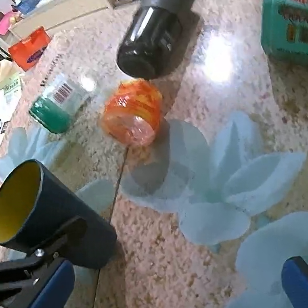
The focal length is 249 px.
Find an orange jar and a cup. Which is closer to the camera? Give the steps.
Orange jar: pixel (133, 111), depth ≈ 23.6 cm
Cup: pixel (56, 212), depth ≈ 16.7 cm
Compare the depths: 16.7 < 23.6
Closer: cup
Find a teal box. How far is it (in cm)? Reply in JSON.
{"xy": [302, 27], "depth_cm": 18.8}
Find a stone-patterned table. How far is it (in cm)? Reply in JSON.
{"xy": [258, 107], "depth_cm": 26.3}
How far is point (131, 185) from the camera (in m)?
0.283
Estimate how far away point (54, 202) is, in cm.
16.5
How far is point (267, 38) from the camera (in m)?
0.218
